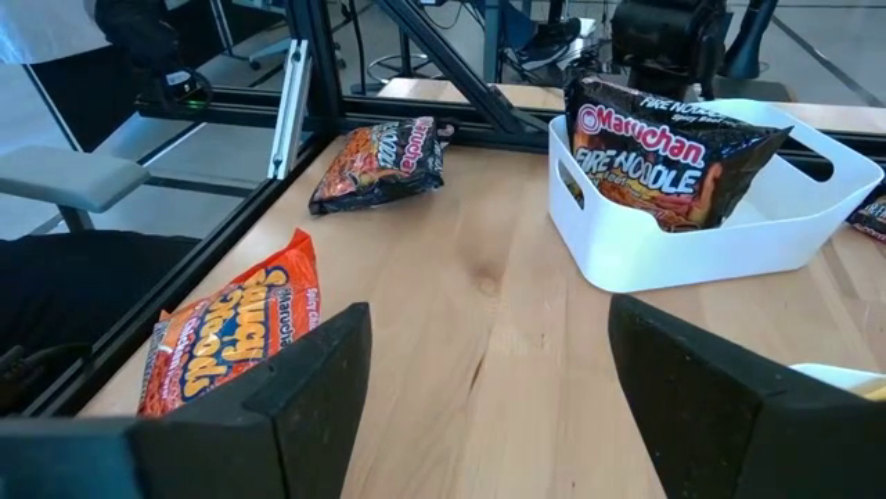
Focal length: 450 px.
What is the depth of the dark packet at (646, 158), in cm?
29.5
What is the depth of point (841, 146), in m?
0.315
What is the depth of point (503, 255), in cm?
36.4
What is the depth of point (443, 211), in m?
0.415
